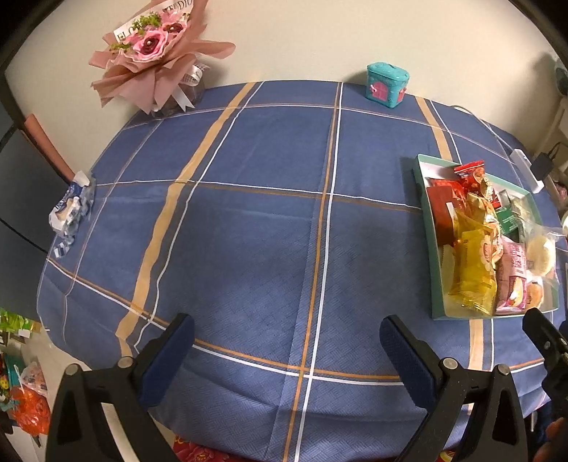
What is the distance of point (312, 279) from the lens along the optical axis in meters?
0.233

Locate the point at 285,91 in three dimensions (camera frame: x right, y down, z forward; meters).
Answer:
(0.004, -0.327, 0.448)

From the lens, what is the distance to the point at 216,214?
290mm

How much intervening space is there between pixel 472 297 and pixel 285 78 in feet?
1.952

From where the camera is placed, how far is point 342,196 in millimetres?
283

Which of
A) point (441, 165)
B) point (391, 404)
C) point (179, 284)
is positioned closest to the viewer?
point (391, 404)

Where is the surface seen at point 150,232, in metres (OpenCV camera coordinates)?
(-0.198, -0.001, 0.290)

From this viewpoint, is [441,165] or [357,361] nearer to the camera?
[357,361]

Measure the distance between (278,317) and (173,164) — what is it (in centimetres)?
32.2

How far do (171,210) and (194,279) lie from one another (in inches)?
4.88

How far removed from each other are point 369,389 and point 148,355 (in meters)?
0.203

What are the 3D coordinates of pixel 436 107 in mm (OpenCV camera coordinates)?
(376, -318, 396)

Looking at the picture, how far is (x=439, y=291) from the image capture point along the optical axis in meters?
0.184

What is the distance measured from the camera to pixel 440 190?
0.236m

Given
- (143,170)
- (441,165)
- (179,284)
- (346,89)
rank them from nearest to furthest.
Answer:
1. (179,284)
2. (441,165)
3. (143,170)
4. (346,89)

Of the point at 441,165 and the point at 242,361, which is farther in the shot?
the point at 441,165

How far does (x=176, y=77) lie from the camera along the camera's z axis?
336mm

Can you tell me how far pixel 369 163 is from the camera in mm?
308

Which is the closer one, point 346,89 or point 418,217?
point 418,217

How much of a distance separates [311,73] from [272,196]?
0.399 m

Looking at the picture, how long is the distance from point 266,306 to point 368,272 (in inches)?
4.57

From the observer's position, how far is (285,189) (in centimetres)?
29.7

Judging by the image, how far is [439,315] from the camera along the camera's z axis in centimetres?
17.6
